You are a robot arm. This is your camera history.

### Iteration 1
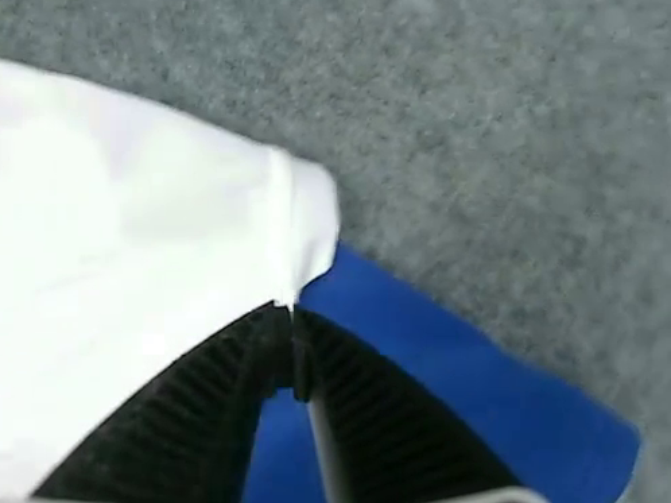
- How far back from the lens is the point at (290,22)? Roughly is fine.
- About 23 cm.
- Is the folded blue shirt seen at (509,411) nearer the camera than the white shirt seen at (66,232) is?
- No.
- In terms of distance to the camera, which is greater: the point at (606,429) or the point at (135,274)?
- The point at (606,429).

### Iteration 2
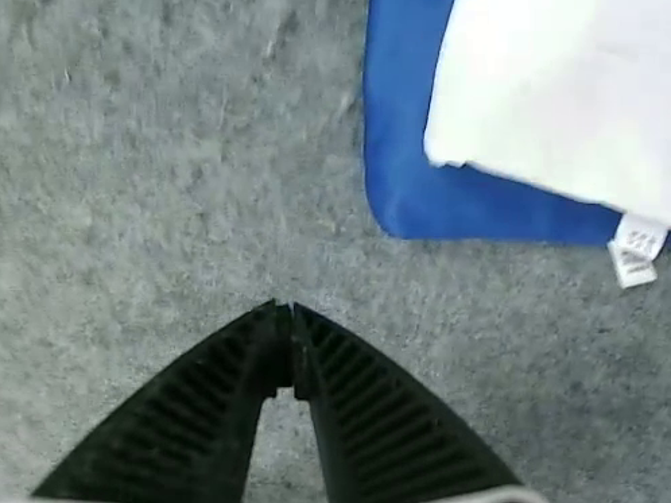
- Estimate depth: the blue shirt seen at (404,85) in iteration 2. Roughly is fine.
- About 21 cm.
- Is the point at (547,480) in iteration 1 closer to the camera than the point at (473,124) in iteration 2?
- No.
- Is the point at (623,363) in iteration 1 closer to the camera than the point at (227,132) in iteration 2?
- No.
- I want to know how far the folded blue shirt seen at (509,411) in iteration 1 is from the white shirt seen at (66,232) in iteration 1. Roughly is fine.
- About 18 cm.
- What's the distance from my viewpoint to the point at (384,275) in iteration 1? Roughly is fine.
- About 24 cm.
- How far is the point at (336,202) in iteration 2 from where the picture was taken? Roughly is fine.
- About 24 cm.
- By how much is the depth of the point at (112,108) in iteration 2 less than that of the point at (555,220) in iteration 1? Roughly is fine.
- 4 cm.
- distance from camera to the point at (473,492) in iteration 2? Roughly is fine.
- About 8 cm.
